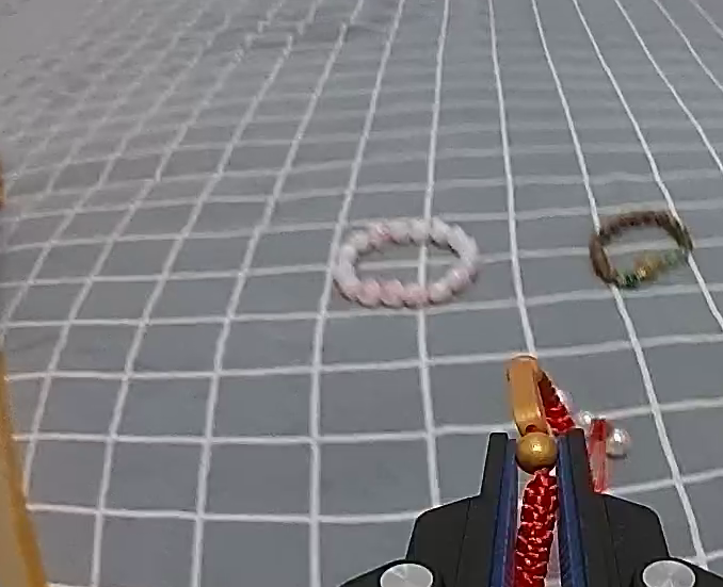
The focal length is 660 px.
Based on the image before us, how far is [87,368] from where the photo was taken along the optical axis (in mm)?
324

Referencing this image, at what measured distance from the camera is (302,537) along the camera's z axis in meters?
0.25

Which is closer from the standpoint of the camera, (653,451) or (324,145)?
(653,451)

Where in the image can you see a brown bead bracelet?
(640, 247)

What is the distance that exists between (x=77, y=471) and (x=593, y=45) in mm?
558

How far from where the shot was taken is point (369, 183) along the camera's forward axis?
1.369 feet

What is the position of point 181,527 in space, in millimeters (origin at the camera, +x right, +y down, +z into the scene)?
(-79, 95, 257)

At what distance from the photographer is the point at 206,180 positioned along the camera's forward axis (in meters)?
0.45

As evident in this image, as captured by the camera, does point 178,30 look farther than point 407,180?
Yes

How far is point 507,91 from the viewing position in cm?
50.5

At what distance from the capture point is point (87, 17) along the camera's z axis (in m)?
0.78

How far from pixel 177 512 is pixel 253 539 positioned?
37mm

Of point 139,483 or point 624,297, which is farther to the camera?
point 624,297

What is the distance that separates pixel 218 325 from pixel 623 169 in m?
0.27

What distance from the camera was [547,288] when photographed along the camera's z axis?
0.33 m

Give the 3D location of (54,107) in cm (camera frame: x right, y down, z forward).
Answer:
(-32.0, -18.1, 59.5)

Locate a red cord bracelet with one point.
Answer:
(539,540)

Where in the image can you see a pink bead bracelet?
[407,263]

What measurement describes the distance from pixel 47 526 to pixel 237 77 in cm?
43.2

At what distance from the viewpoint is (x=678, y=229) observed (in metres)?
0.34
